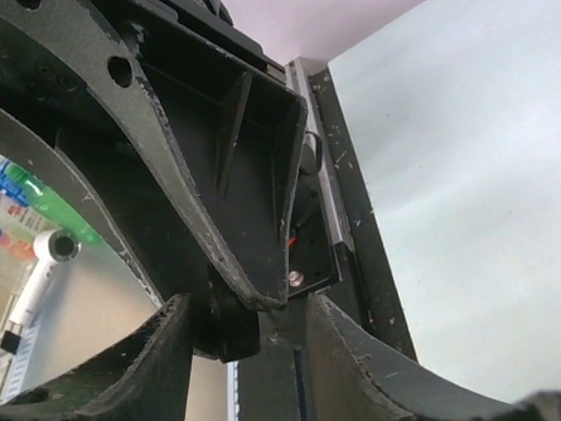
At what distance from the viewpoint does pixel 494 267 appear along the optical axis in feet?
1.159

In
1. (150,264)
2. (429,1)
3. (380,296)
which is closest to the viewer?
(150,264)

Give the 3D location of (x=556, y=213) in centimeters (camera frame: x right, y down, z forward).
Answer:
(19.2, 0.3, 35.4)

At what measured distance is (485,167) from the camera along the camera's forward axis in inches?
16.32

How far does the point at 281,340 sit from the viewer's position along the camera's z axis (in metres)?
0.411

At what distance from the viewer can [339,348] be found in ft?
0.322

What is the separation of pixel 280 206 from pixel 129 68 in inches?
2.40

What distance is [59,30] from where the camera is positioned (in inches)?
5.68

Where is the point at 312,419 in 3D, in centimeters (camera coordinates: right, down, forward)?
(2.3, 15.1, 34.9)

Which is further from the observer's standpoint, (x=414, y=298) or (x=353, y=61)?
(x=353, y=61)

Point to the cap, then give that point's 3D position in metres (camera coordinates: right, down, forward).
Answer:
(228,322), at (-0.016, 0.034, 0.148)

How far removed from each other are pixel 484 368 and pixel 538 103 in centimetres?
23.6

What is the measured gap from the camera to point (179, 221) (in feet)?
0.576

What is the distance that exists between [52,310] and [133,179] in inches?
23.60

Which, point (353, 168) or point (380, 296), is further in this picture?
point (353, 168)

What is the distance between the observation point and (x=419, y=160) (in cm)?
46.2

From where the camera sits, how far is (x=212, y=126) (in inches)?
6.47

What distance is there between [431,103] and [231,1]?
0.320 m
